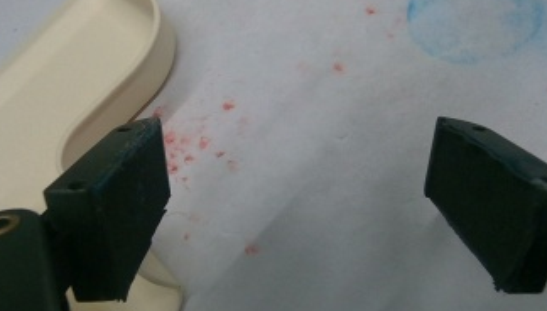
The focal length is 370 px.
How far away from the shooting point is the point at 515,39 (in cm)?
12.6

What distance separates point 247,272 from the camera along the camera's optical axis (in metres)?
0.118

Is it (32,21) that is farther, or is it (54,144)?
(32,21)

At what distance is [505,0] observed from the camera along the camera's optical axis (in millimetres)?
134

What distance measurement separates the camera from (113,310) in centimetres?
11.8

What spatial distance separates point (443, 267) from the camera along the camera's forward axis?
104 millimetres

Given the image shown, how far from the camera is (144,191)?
91 mm

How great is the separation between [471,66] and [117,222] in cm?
12.2

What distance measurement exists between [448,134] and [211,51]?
11.3cm

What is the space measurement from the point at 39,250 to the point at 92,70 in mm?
136

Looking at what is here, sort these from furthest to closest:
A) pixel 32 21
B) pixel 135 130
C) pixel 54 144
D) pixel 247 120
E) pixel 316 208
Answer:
pixel 32 21, pixel 54 144, pixel 247 120, pixel 316 208, pixel 135 130

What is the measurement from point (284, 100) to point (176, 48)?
63 mm

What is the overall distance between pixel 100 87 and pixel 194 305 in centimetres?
11.1

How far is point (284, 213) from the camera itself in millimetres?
123

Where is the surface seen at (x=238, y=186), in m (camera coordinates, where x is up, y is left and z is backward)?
(-0.011, 0.012, -0.132)

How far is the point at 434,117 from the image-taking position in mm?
123

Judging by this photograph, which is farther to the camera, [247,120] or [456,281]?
[247,120]

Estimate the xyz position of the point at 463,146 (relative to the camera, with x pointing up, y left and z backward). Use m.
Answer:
(0.002, -0.039, -0.075)

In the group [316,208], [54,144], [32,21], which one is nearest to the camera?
[316,208]

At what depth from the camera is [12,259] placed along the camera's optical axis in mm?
61

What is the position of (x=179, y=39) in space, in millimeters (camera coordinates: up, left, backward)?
(54, 43, -172)

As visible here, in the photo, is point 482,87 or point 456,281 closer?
point 456,281

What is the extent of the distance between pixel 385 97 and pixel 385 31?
1.18 inches
